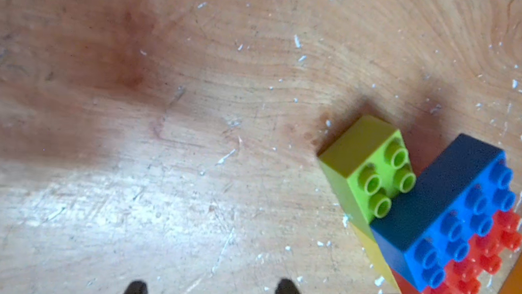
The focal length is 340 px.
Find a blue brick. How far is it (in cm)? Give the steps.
Pixel: (444, 212)
Edges: (417, 181), (474, 235)
Span in pixels = √((474 − 417)² + (235 − 181)²) = 79 px
True span ≈ 3.5 cm
Distance from the camera = focal length × true span / span in pixels = 340 × 3.5 / 79 = 15.1 cm
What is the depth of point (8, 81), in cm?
10.3
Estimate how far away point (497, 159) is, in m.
0.15
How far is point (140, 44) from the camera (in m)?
0.12
